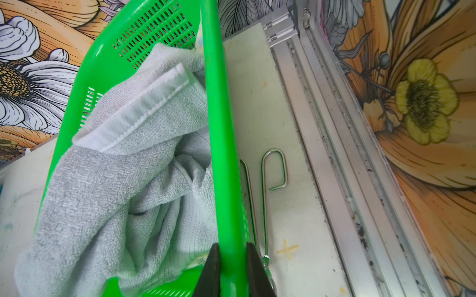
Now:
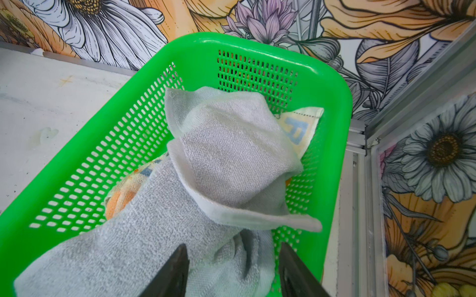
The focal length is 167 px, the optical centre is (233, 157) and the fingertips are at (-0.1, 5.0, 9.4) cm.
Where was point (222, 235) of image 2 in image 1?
[141, 162]
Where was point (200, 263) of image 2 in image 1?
[127, 195]
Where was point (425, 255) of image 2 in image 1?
[378, 75]
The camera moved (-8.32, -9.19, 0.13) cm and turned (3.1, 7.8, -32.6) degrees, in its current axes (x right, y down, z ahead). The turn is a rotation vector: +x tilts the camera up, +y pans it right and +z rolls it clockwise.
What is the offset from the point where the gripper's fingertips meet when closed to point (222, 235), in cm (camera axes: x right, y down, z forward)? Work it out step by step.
In image 1: (141, 162)
Lens distortion: small
With the camera's turn undone = (141, 162) rotated by (-3.1, -7.8, 32.6) degrees = (121, 110)
Parallax in y = 110 − 235 = -125 px
Pixels from centre = 110 − 157 = -47 px
Depth = (focal length × move down − pixels from centre × move ahead) / parallax = (167 × (-9.19) − (-47) × 0.13) / (-125) = (-1534.73 − (-6.11)) / (-125) = -1528.62 / (-125) = 12.2 cm
Right of the camera ≈ -0.8 cm
Down from the camera ≈ 5.3 cm
Offset = (right, down, depth) − fingertips = (-0.8, 5.3, 12.2) − (-0.1, 5.0, 9.4) = (-0.7, 0.3, 2.8) cm
Between the fingers? no
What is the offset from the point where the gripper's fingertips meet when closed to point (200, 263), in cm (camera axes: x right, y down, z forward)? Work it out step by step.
In image 1: (127, 195)
Lens distortion: small
With the camera's turn undone = (127, 195) rotated by (-3.1, -7.8, 32.6) degrees = (85, 131)
Parallax in y = 131 − 263 = -132 px
Pixels from centre = 131 − 157 = -26 px
Depth = (focal length × move down − pixels from centre × move ahead) / parallax = (167 × (-9.19) − (-26) × 0.13) / (-132) = (-1534.73 − (-3.38)) / (-132) = -1531.35 / (-132) = 11.6 cm
Right of the camera ≈ -2.3 cm
Down from the camera ≈ 6.9 cm
Offset = (right, down, depth) − fingertips = (-2.3, 6.9, 11.6) − (-0.1, 5.0, 9.4) = (-2.2, 1.9, 2.2) cm
Between the fingers? no
